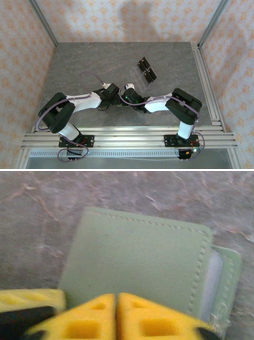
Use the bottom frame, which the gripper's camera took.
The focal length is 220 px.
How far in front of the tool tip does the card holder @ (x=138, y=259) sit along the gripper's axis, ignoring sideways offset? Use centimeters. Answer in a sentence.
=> For the fingertips to be even with the card holder @ (x=138, y=259), the arm must advance 1.4 cm.
